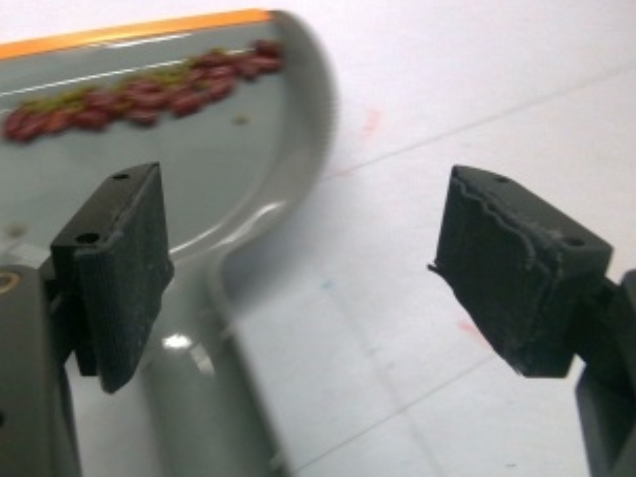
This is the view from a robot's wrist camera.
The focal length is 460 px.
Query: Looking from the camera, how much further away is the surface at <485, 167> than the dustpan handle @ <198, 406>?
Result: 0.072 m.
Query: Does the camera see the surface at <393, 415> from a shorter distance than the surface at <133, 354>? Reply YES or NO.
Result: NO.
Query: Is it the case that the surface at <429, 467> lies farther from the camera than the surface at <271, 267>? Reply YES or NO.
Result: NO.
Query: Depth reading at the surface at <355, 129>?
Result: 0.212 m.
